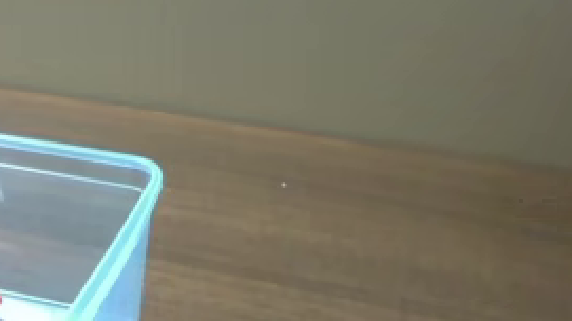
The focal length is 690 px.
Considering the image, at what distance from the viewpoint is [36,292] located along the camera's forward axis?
0.380 metres

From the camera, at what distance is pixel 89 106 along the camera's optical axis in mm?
637

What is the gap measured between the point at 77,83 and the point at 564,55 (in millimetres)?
440

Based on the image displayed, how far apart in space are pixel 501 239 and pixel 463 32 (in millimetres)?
179

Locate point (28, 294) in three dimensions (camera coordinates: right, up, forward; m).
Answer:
(-0.146, -0.076, 0.381)

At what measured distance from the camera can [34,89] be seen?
660 millimetres

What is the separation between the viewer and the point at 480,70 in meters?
0.591

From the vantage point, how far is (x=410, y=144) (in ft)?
2.069

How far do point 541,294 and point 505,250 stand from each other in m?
0.048

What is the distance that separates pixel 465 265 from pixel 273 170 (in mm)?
171

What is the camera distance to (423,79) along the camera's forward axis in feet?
1.974

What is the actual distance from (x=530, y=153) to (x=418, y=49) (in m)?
0.137

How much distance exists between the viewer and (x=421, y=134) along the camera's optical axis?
625 millimetres

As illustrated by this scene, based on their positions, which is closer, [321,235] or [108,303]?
[108,303]

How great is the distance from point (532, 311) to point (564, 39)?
0.809ft

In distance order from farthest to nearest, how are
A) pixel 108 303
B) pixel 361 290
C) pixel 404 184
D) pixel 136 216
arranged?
pixel 404 184 → pixel 361 290 → pixel 136 216 → pixel 108 303

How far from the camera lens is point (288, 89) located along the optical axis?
62.5 centimetres

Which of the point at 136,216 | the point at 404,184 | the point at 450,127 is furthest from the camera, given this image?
the point at 450,127

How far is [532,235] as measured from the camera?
0.513m

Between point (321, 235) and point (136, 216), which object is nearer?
point (136, 216)

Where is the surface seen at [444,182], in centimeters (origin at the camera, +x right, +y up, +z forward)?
(12.8, -1.8, 57.3)

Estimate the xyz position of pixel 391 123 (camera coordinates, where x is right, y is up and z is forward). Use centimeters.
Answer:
(9.4, 3.4, 62.4)

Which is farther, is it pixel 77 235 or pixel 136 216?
pixel 77 235
